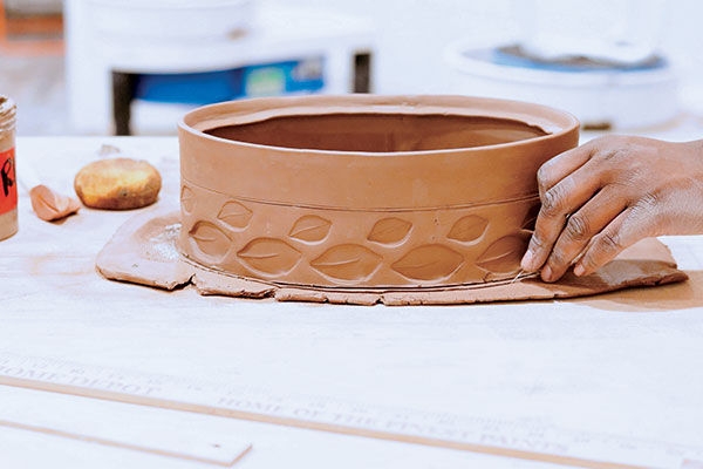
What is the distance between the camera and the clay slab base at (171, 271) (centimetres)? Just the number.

109.5

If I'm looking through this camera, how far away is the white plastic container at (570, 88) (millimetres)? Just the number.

1906

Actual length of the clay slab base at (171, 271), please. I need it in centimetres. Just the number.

46.3

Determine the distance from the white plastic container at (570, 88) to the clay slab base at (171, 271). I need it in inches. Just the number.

37.5

